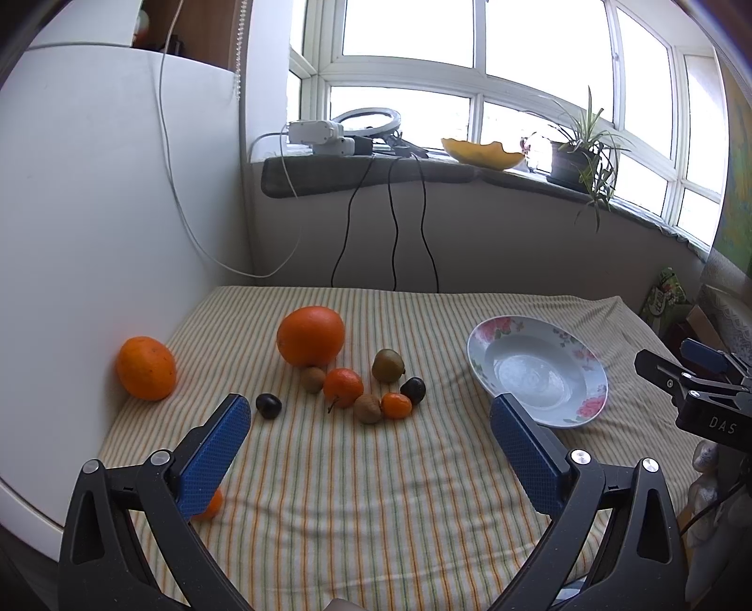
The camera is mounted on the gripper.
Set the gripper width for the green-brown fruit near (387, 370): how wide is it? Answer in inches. Approximately 1.3 inches.
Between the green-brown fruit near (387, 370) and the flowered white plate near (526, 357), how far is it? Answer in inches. Approximately 7.0 inches.
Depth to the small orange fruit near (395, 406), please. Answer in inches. Approximately 9.7 inches.
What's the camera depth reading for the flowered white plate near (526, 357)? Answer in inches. Approximately 12.4 inches.
